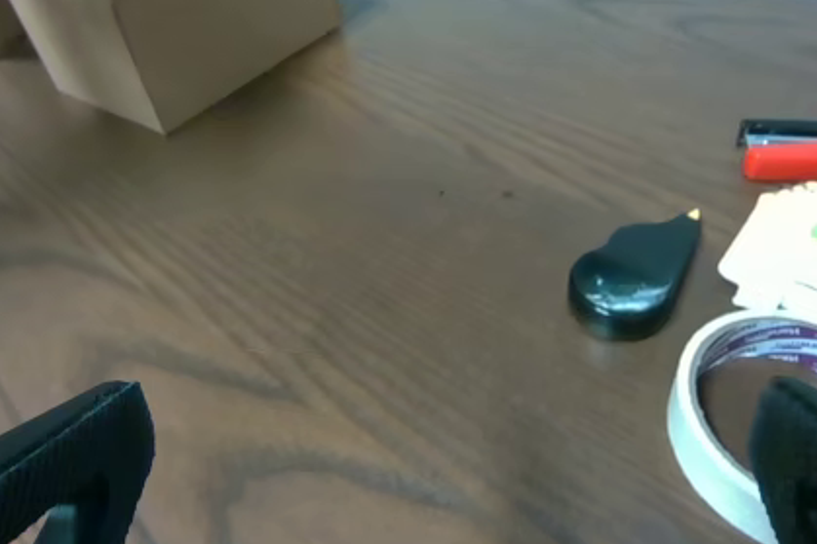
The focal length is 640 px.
Mirror this picture across its horizontal midline: is the white tape roll now right or left of centre? Answer: right
Imagine arms parked at each side of the frame. Which arm, right or left, would need to stretch less to reach the white tape roll? Answer: right
Does the right side of the frame lie nearer to the box near (172, 2) than the left side does? Answer: no
